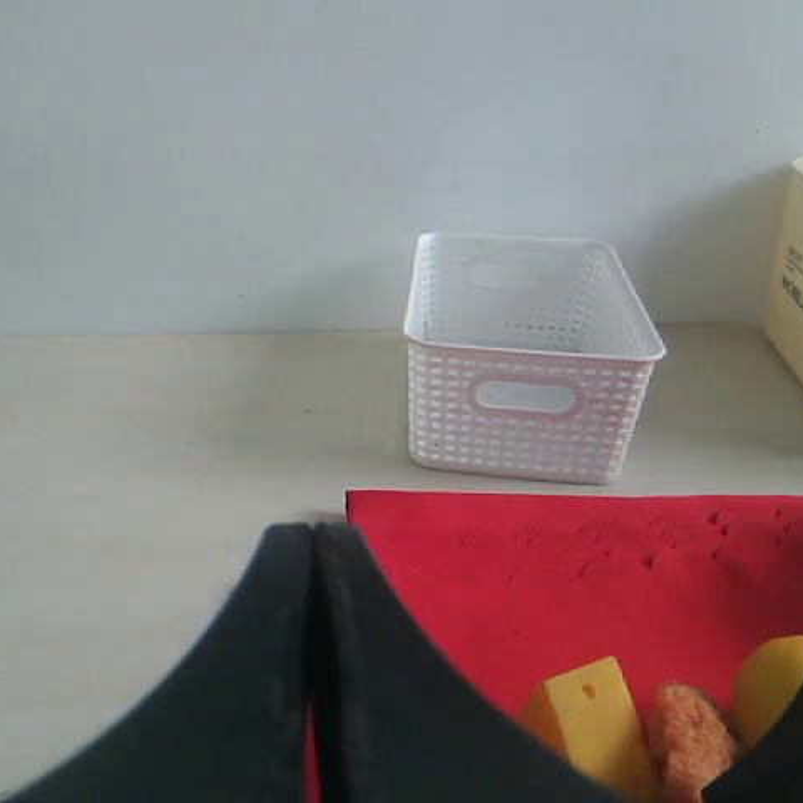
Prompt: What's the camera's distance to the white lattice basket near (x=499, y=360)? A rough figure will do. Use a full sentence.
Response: The camera sees the white lattice basket near (x=499, y=360) at a depth of 47 cm.

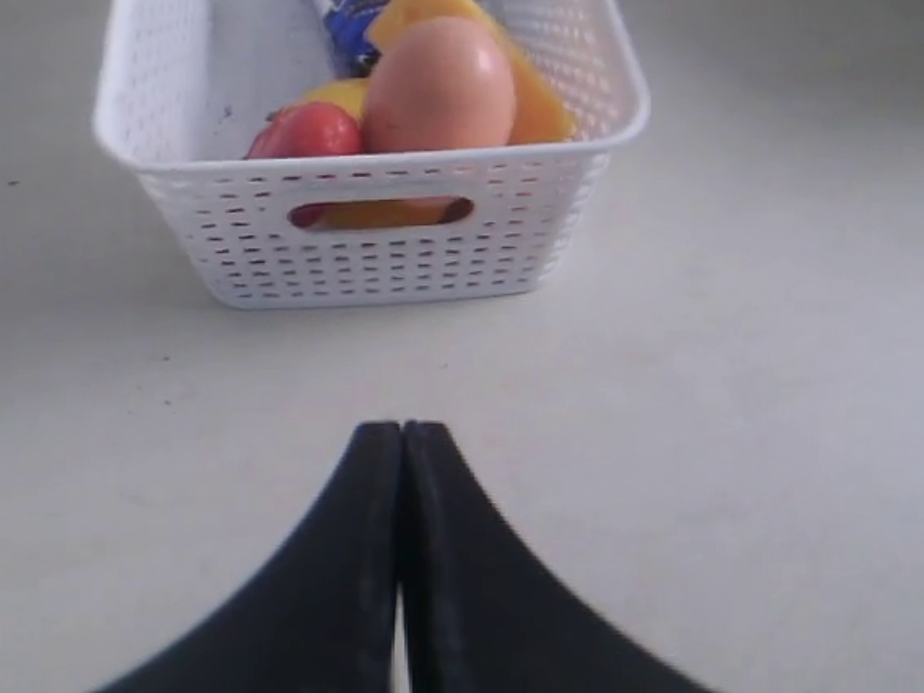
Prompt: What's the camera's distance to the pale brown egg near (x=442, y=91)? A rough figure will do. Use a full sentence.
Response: The camera sees the pale brown egg near (x=442, y=91) at a depth of 21 cm.

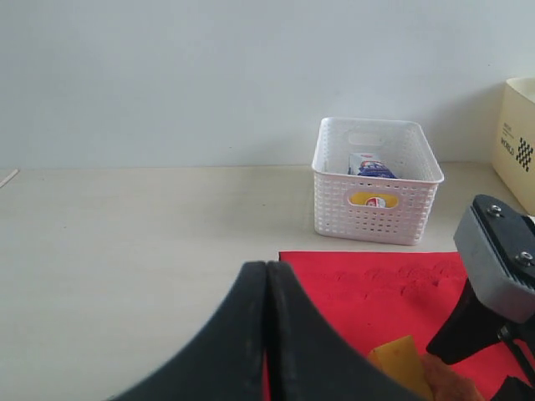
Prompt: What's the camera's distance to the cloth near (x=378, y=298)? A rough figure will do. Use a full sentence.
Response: The camera sees the cloth near (x=378, y=298) at a depth of 41 cm.

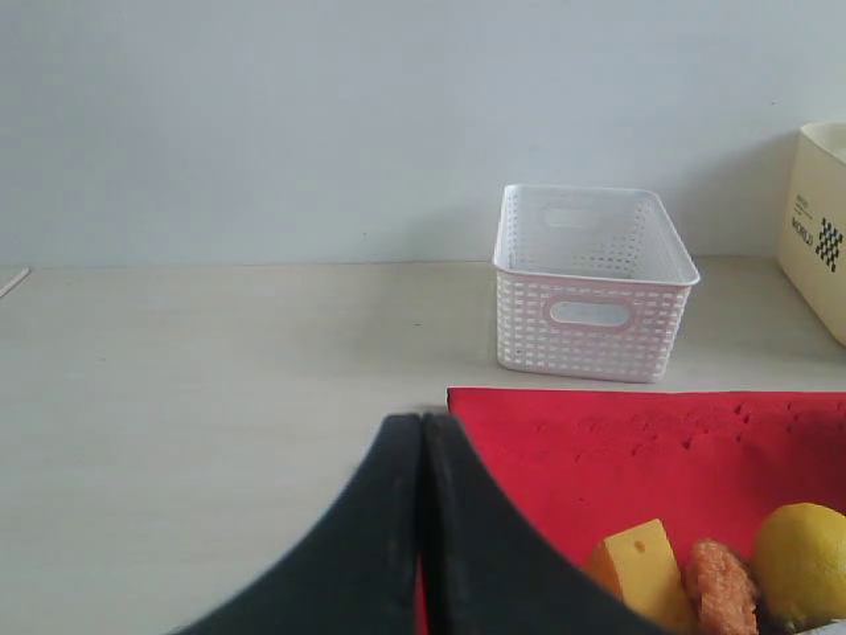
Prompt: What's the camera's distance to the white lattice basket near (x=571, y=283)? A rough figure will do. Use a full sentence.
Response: The camera sees the white lattice basket near (x=571, y=283) at a depth of 47 cm.

